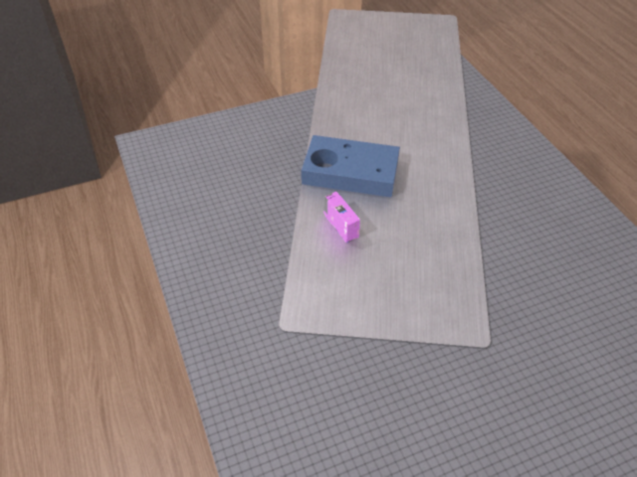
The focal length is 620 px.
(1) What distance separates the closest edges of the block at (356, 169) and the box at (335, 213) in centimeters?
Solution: 3.5 centimeters.
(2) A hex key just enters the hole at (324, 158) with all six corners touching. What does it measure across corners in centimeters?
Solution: 3.5 centimeters.
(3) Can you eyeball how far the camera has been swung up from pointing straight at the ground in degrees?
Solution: 41°.
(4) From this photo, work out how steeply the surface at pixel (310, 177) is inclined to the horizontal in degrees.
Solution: 90°.
